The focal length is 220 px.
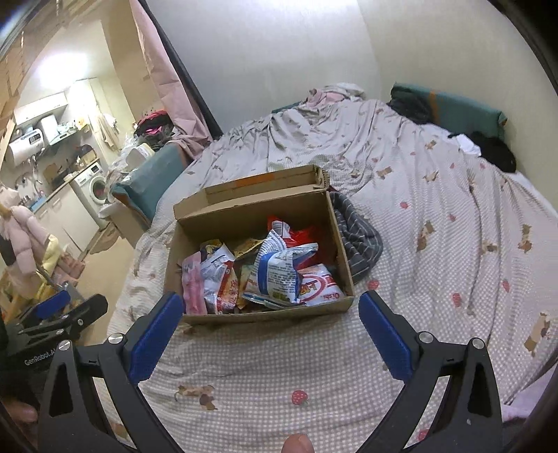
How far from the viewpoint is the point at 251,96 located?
54.61 inches

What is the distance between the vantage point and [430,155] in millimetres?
506

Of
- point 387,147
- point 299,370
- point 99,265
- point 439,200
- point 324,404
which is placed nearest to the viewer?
point 324,404

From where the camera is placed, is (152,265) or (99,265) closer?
(152,265)

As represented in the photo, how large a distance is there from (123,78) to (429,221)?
7.000 feet

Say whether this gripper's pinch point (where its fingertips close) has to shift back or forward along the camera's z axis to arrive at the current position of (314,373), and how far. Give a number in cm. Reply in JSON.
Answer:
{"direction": "forward", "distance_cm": 11.0}

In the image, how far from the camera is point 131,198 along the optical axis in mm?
560

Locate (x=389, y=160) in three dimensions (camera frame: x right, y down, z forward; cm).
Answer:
(36.7, -21.9, 56.3)

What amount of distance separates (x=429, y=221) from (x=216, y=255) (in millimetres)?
417

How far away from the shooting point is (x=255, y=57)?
1.20 m

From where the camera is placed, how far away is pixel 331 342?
263mm

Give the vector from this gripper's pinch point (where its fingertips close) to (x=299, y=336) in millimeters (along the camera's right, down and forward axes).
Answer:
(40, 114, 154)

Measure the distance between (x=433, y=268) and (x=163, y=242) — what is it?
2.138ft

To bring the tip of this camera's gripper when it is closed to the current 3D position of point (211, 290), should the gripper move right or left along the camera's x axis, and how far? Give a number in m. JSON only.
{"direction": "left", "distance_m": 0.091}

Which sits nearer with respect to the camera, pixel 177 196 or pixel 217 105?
pixel 177 196

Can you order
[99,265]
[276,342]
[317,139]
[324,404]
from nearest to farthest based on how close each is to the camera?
[324,404] < [276,342] < [317,139] < [99,265]

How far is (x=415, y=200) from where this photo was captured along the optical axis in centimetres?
40.1

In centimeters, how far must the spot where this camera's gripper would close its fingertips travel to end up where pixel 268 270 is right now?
14.5

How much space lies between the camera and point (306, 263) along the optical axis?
33.7 centimetres

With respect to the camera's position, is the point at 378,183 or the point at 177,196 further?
the point at 177,196

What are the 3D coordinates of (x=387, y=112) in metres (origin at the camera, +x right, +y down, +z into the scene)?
(0.635, -0.647, 0.900)

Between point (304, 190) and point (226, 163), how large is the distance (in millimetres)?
645

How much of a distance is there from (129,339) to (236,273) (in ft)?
0.95

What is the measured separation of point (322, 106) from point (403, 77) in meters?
0.69

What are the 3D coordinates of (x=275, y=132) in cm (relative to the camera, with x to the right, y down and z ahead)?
(2.9, -57.1, 114.3)

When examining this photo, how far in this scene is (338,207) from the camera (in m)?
0.42

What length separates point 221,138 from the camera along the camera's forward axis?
1211 millimetres
